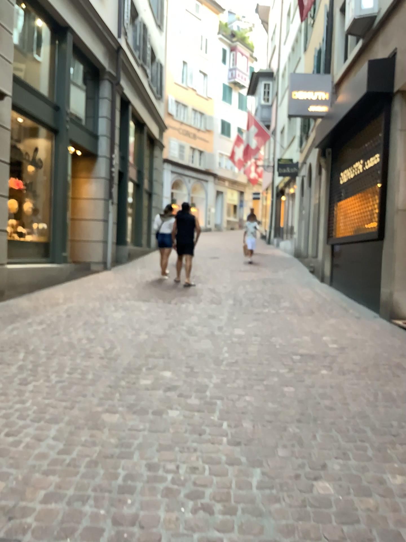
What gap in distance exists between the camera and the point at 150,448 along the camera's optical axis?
251cm

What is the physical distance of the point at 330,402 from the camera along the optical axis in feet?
10.5

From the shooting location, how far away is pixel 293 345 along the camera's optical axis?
15.1 ft

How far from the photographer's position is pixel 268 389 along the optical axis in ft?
11.2

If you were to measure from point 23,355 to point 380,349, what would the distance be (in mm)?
3382

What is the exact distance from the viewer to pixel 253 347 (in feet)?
14.8

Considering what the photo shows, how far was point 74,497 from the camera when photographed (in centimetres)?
207

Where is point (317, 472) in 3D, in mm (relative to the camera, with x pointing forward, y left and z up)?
(2311, -583, -1048)

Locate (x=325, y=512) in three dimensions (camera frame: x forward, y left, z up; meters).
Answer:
(2.01, -0.54, -1.09)

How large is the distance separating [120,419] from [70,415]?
0.34 metres

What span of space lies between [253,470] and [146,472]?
545 mm

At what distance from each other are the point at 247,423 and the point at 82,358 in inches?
71.6

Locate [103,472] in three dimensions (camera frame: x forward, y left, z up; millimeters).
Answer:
(2273, 491, -1031)

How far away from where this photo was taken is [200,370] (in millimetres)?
3832

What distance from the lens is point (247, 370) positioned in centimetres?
385

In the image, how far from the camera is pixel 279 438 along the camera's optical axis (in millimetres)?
2664
